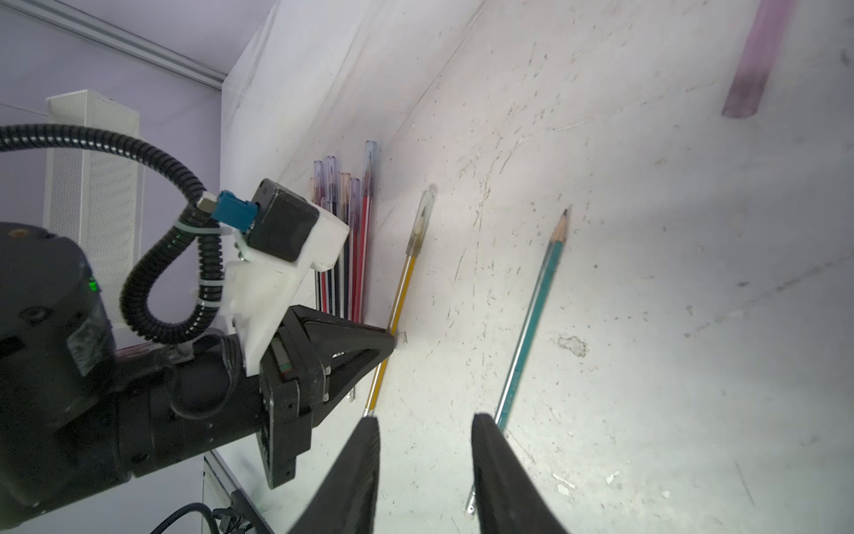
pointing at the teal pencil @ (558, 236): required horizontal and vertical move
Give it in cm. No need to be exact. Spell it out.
right by seven centimetres, up by three centimetres
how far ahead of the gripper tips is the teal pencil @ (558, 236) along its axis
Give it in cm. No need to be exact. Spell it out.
nine centimetres
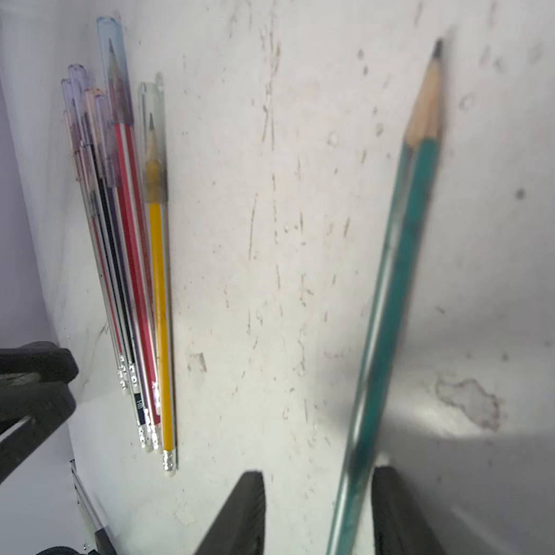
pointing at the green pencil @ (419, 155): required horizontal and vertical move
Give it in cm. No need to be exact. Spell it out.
right by two centimetres, up by eight centimetres
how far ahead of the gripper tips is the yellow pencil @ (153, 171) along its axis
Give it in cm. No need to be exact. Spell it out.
eleven centimetres
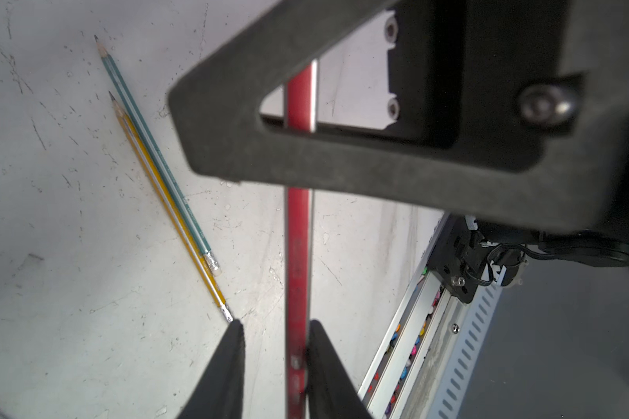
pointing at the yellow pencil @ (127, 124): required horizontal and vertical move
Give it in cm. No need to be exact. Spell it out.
left by eleven centimetres, up by four centimetres
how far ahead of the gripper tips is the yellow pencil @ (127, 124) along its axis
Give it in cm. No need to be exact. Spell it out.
thirteen centimetres
